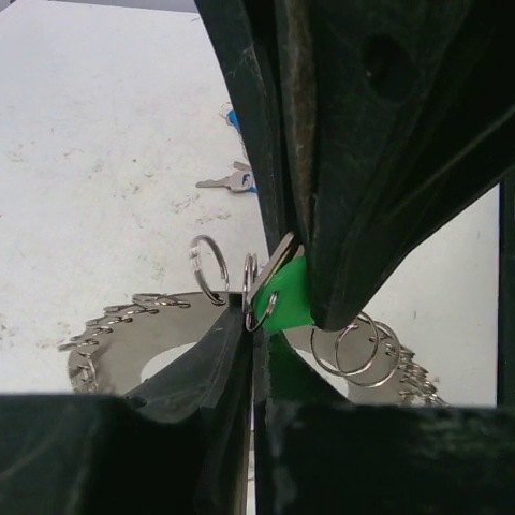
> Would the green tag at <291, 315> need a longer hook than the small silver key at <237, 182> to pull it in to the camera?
No
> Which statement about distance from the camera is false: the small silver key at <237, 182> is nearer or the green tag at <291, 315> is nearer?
The small silver key is nearer
